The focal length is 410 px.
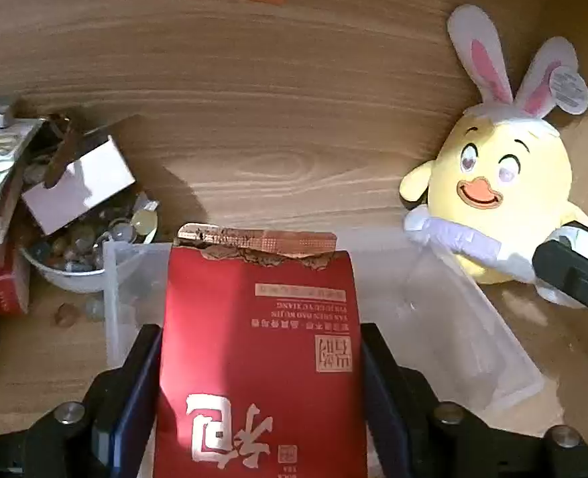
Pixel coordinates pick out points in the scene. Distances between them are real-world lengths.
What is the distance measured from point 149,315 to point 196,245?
0.595ft

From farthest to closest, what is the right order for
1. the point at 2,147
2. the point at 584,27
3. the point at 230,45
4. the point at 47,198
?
the point at 584,27
the point at 230,45
the point at 47,198
the point at 2,147

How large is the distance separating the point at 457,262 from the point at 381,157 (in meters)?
0.162

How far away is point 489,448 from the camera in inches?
2.59

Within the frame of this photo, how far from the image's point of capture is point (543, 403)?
0.306 metres

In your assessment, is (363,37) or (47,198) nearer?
(47,198)

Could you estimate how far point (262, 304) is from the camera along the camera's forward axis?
11.2 cm

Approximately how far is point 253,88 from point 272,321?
0.261 m

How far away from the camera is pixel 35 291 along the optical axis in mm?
275

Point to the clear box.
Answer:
[482,332]

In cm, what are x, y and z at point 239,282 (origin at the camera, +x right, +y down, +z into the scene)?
(-1.5, 1.2, 11.6)

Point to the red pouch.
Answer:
[261, 440]

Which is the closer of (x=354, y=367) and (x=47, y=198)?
(x=354, y=367)

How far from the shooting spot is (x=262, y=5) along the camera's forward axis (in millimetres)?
277

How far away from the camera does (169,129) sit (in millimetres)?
316

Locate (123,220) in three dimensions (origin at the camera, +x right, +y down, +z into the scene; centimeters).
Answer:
(-12.0, -1.3, 27.4)

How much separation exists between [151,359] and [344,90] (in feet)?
1.048

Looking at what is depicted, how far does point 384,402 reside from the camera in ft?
0.282

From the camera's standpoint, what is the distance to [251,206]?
1.314 ft
